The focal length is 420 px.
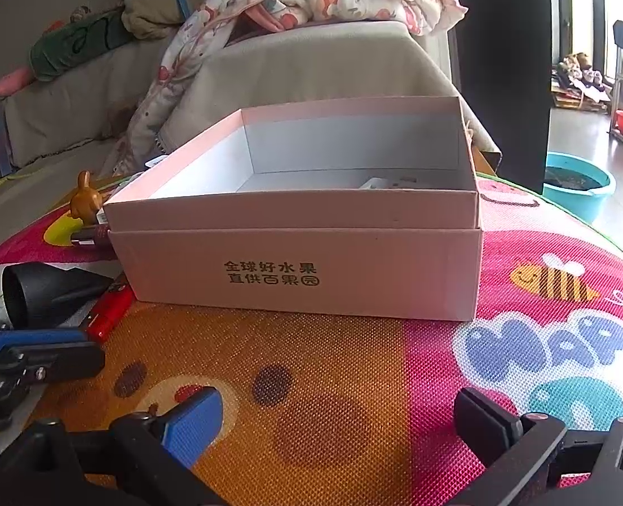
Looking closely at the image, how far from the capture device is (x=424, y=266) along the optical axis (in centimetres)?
18.1

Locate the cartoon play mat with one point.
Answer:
(387, 364)

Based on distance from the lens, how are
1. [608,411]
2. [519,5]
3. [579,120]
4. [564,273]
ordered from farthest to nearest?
[579,120], [519,5], [564,273], [608,411]

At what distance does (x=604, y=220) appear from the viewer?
1250mm

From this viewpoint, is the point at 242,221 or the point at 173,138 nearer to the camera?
the point at 242,221

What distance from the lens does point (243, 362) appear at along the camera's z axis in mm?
193

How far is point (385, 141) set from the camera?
0.348 metres

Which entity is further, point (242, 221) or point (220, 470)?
point (242, 221)

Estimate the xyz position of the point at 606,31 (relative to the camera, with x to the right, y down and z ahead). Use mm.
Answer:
(2361, -1912, 2477)

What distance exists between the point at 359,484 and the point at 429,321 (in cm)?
9.0

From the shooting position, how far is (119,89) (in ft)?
3.571

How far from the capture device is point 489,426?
9.8cm

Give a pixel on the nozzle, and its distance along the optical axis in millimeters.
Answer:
(43, 288), 223 millimeters

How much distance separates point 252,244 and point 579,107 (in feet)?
10.570

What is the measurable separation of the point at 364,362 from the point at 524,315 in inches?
3.30

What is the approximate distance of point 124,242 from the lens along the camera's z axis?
22.3cm

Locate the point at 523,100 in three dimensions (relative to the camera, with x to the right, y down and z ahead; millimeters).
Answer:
(511, -388, 894)

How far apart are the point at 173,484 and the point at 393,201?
13.8cm

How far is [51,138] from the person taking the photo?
1185 mm
